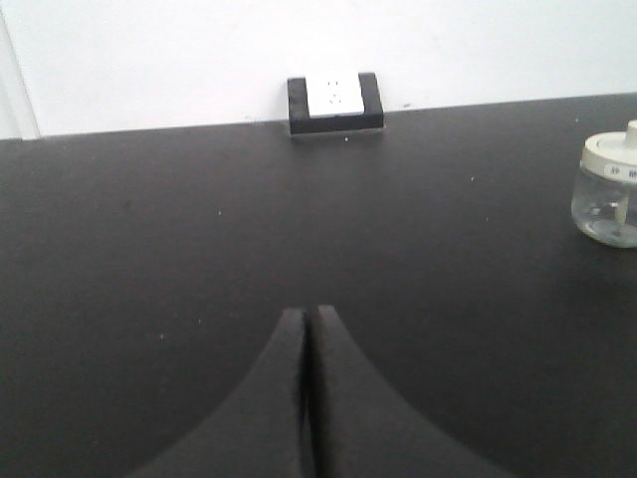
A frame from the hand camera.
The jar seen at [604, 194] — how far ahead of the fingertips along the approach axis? 10.9 inches
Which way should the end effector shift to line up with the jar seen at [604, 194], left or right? Right
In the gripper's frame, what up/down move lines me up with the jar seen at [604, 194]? Down 2.4 inches
